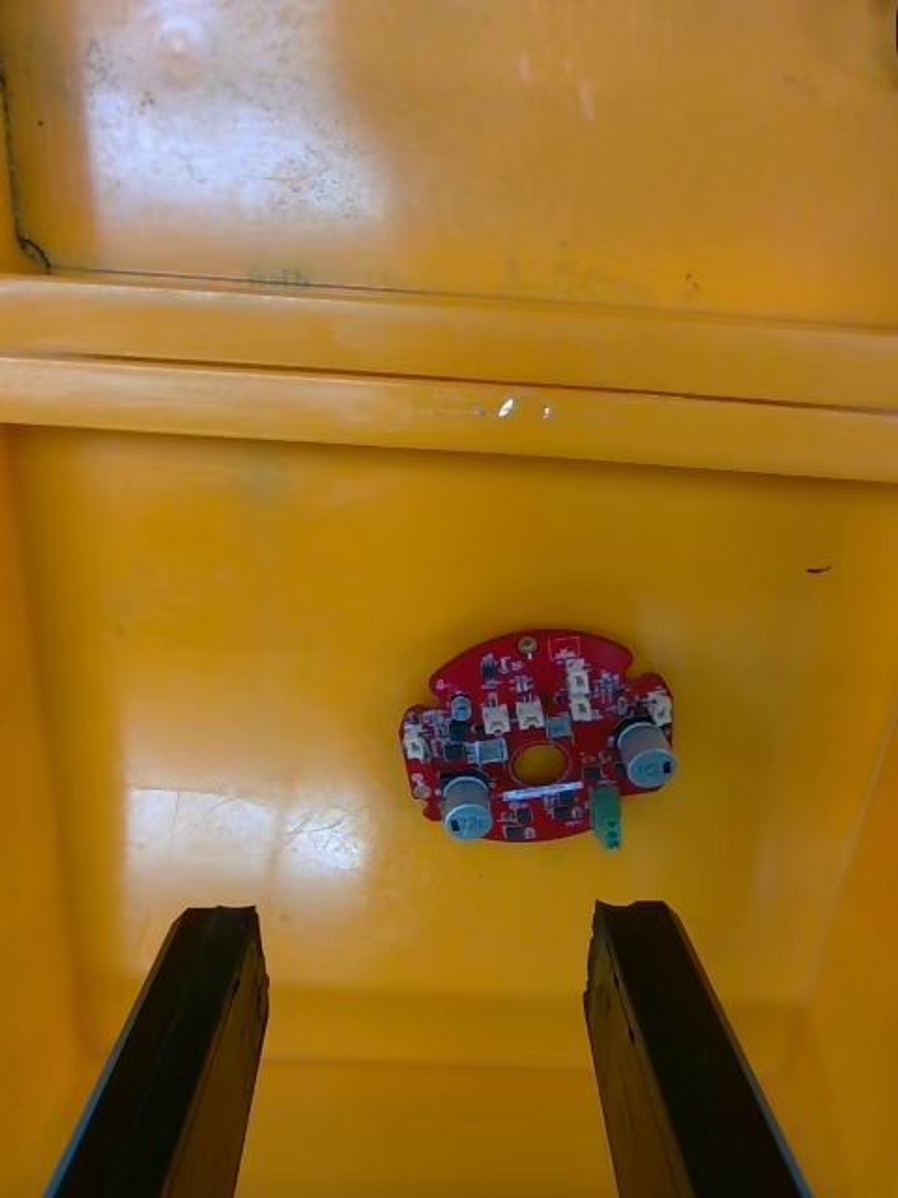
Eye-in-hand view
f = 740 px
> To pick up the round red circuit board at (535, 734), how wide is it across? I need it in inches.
Approx. 3 inches
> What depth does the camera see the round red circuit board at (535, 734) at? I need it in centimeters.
Approx. 25 centimeters
